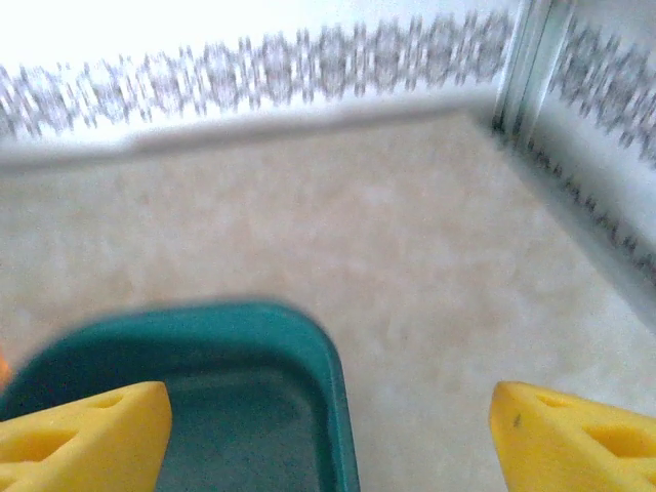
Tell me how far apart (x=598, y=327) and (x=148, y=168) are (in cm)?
43.6

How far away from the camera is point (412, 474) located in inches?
8.46

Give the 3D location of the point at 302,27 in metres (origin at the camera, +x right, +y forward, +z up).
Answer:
(-0.026, 0.405, 0.226)

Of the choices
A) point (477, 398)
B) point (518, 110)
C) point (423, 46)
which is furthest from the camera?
point (518, 110)

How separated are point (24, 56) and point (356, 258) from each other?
0.37 metres

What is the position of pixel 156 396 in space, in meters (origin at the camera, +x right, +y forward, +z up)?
(-0.037, 0.087, -0.032)

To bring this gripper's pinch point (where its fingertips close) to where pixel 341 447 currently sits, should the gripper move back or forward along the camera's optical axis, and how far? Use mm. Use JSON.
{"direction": "forward", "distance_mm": 68}

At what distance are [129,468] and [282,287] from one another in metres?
0.23

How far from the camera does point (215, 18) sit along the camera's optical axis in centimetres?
38.7

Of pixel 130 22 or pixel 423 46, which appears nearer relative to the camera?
pixel 130 22

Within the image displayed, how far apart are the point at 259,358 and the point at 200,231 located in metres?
0.16

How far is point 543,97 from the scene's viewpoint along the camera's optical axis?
0.46 meters

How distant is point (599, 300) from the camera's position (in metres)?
0.29

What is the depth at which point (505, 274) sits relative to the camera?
309 mm

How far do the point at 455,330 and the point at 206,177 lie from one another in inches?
11.30

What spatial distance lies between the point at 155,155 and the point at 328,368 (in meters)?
0.38

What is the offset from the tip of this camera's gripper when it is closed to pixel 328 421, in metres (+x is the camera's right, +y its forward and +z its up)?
(0.000, 0.119, -0.055)

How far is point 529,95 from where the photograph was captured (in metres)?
0.46

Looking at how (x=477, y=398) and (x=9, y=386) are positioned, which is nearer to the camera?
(x=9, y=386)

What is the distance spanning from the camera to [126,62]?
0.40 metres

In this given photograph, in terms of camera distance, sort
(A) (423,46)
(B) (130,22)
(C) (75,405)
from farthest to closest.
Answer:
(A) (423,46)
(B) (130,22)
(C) (75,405)

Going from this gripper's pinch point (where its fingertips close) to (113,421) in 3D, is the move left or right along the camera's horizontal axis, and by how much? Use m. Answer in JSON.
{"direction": "left", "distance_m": 0.039}

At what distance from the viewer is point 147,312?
21.9cm

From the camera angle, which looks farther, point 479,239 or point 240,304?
point 479,239

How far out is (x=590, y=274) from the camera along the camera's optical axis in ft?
1.00

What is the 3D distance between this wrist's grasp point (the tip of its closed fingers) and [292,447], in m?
0.15

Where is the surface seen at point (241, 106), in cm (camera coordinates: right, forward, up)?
(-9.7, 44.9, 16.1)
